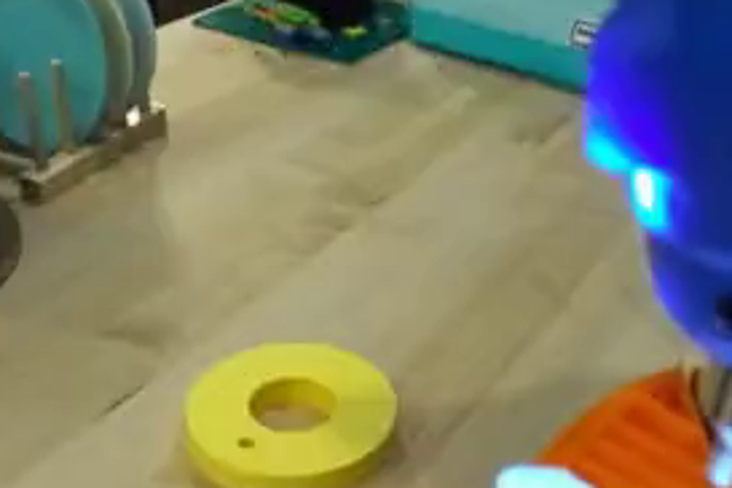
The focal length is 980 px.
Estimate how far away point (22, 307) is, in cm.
48.9
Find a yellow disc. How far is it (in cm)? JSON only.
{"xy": [307, 390], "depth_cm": 43.1}
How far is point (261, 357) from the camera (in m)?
0.44
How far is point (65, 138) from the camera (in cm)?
58.9
